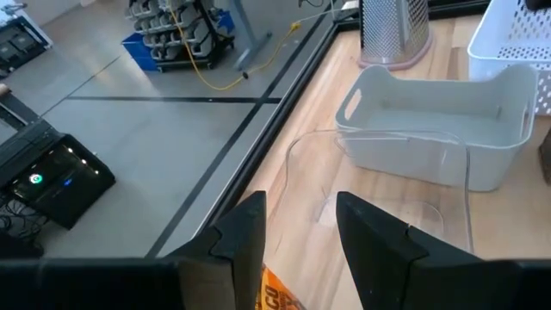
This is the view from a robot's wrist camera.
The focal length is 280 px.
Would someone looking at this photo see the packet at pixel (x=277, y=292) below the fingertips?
Yes.
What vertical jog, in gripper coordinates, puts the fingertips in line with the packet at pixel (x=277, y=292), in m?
The up/down move of the end effector in its own frame that lines it up with the packet at pixel (x=277, y=292) is 0.115 metres down.
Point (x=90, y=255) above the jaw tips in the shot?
No.
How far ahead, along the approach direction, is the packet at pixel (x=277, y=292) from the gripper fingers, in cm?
Along the gripper's pointing direction, the packet at pixel (x=277, y=292) lies ahead of the fingertips by 6.9 centimetres.
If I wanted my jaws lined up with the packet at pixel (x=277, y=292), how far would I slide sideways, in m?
With respect to the gripper tips, the lateral displacement of the packet at pixel (x=277, y=292) is 0.011 metres to the left.
